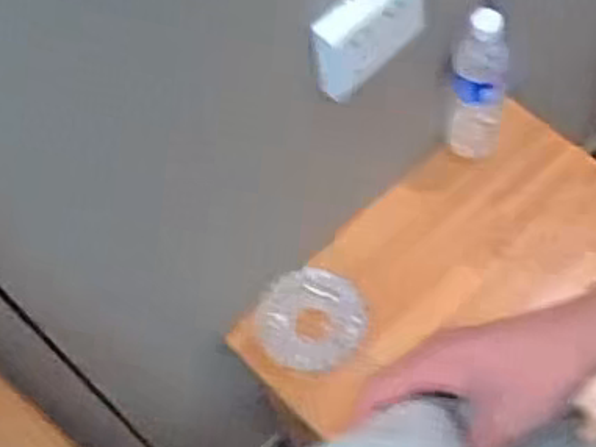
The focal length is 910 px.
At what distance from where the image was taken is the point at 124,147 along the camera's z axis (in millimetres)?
1077

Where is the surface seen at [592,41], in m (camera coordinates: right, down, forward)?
(0.593, -0.363, 1.862)

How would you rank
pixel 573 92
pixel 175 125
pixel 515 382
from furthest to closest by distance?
pixel 573 92
pixel 175 125
pixel 515 382

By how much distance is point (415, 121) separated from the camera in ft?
3.871

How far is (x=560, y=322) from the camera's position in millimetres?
483

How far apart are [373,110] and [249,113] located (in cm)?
16.1

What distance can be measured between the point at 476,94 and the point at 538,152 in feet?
0.538

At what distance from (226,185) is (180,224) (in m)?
0.074

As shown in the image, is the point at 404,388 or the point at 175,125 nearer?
the point at 404,388

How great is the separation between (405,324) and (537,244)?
196mm

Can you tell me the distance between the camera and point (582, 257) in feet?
3.613

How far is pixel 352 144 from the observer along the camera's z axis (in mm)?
1175

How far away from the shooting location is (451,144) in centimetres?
119.7

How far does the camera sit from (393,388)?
0.496m

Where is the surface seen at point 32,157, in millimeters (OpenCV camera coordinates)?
(-300, -74, 1042)

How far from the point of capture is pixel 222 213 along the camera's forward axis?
3.770 feet

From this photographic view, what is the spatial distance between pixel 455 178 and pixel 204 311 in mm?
370

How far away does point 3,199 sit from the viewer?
3.371 ft

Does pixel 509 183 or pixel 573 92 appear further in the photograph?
pixel 573 92

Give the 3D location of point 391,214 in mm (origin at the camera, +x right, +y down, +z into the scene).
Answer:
(121, -10, 1168)

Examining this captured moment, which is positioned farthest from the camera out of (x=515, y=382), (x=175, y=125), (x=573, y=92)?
(x=573, y=92)

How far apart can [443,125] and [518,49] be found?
0.768 metres

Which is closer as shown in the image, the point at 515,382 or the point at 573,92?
the point at 515,382
